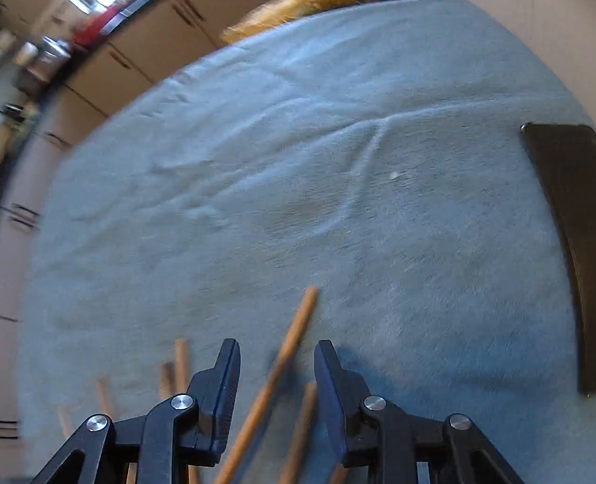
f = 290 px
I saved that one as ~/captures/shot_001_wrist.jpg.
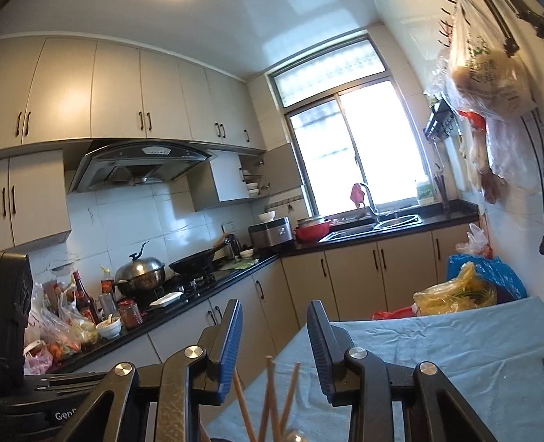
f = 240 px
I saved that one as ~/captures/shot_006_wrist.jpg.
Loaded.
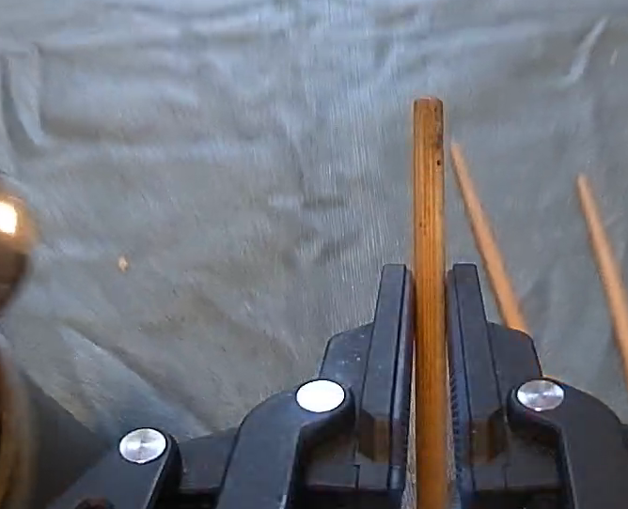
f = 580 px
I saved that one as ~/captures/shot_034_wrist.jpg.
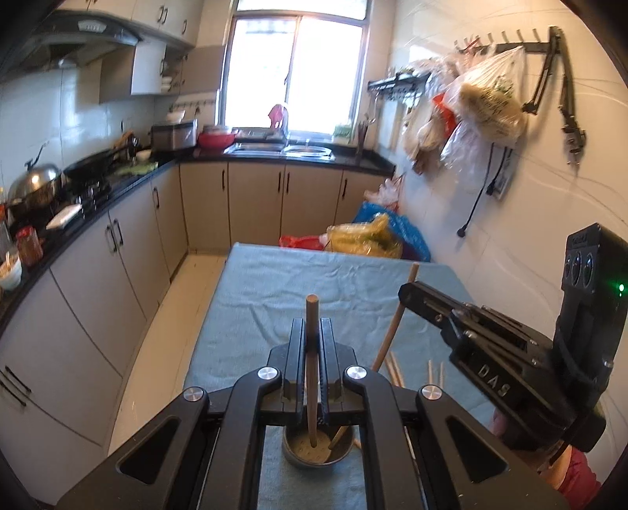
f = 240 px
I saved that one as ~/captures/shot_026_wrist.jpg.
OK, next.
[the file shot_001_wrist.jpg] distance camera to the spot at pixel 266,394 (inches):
5
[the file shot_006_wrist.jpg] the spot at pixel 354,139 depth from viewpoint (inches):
78
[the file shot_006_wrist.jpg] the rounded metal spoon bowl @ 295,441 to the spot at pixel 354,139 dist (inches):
86
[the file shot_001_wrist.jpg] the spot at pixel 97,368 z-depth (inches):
7
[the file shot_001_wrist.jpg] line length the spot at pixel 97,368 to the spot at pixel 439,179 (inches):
11
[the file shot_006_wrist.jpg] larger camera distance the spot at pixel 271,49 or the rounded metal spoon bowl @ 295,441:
spot at pixel 271,49
